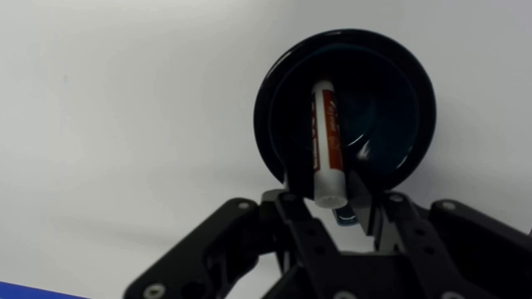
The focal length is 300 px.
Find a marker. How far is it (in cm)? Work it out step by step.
Position in the image: (329, 177)
Opposite edges: (312, 146), (340, 143)
Size in the image = √((340 - 312)² + (146 - 143)²) = 28 px
Physical size ≈ 1.7 cm
Distance from the camera = focal length × physical size / size in the image = 300 × 1.7 / 28 = 18.2 cm
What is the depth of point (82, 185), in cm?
29.8
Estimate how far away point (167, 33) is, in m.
0.256
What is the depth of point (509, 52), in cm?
24.4
